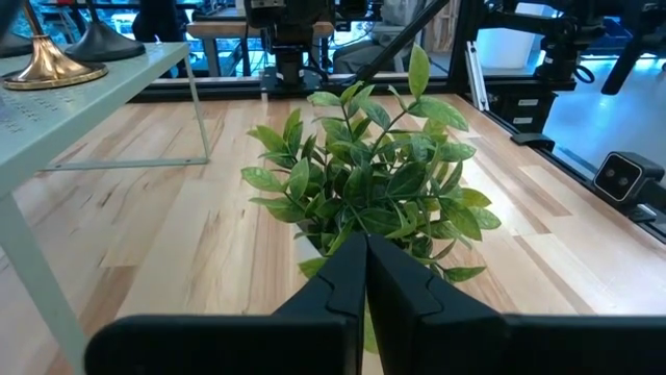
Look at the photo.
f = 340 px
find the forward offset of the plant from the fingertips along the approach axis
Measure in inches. 3
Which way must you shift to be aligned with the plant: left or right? right
